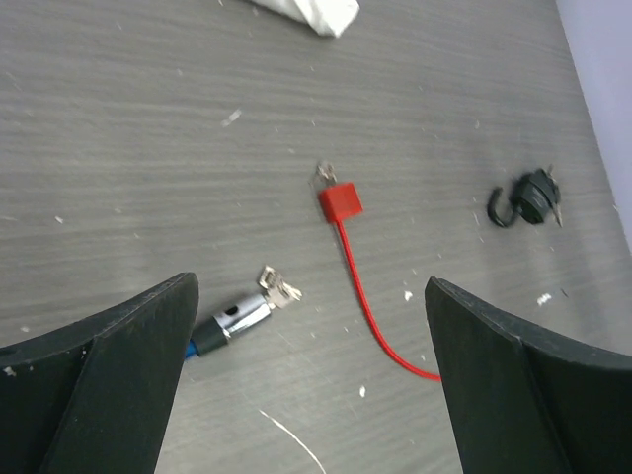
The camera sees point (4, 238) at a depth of 0.244 m.
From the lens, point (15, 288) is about 0.241 m away.
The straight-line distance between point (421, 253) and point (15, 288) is 0.350 m.
